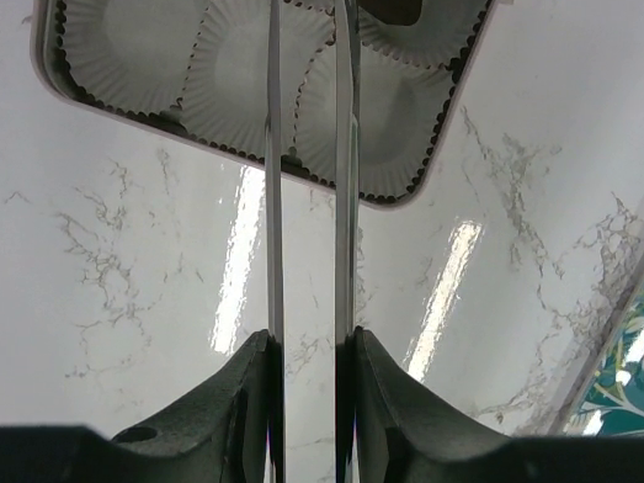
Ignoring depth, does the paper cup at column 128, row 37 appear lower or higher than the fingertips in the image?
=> higher
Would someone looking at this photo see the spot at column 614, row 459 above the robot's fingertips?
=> no
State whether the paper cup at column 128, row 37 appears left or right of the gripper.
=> left
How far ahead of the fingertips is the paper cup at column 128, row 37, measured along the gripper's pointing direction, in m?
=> 0.17 m
